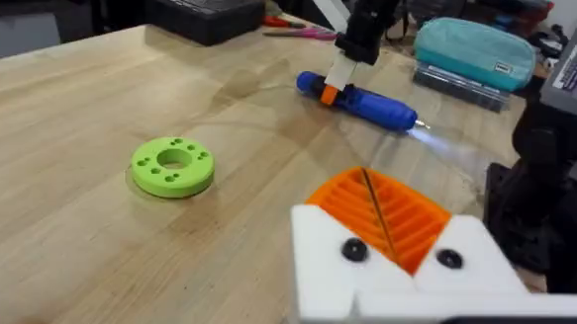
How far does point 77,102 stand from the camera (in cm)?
47.6

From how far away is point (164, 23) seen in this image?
28.75 inches

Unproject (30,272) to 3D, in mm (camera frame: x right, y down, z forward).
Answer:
(-207, 88, 280)

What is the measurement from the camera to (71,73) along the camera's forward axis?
530 millimetres

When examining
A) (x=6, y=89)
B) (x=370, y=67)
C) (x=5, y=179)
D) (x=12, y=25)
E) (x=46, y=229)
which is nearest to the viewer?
(x=46, y=229)

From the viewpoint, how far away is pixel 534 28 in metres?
1.780

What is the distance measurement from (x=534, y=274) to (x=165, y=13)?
73.6cm

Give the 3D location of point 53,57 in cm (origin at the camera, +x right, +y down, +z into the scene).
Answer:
(-36.9, -16.4, 55.6)

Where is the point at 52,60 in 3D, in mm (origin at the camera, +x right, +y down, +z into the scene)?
(-367, -158, 549)

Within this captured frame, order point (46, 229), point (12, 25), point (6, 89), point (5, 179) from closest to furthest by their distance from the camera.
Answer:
point (46, 229)
point (5, 179)
point (6, 89)
point (12, 25)

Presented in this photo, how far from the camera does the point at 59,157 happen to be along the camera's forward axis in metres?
0.388

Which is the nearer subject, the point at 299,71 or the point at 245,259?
the point at 245,259

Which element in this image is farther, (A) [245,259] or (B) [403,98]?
(B) [403,98]

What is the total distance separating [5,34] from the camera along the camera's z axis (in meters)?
1.242

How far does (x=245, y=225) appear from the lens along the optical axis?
0.369m

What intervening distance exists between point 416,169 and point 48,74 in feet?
1.811

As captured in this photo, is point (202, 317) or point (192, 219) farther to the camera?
point (192, 219)

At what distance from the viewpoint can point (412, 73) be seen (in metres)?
0.838

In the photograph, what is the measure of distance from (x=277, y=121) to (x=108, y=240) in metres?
0.300

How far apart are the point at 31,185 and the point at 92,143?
8.6 centimetres

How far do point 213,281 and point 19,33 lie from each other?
4.729 feet

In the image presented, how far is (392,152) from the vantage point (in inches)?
21.43

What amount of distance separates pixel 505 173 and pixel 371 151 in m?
0.190
